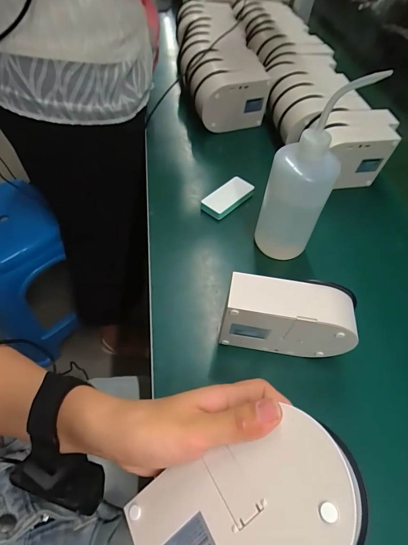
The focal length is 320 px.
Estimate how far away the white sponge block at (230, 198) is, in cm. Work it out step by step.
Edge pixels: (206, 213), (247, 182)
Actual size ≈ 8.4 cm
Apparent size = √((247 - 206)² + (213 - 182)²) = 51 px
Distance from the camera = focal length · actual size / apparent size = 320 · 8.4 / 51 = 52.7 cm
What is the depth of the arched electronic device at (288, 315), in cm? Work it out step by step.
Edge pixels: (224, 308), (357, 326)
Actual size ≈ 14.0 cm
Apparent size = √((357 - 224)² + (326 - 308)²) = 134 px
Distance from the camera = focal length · actual size / apparent size = 320 · 14.0 / 134 = 33.4 cm
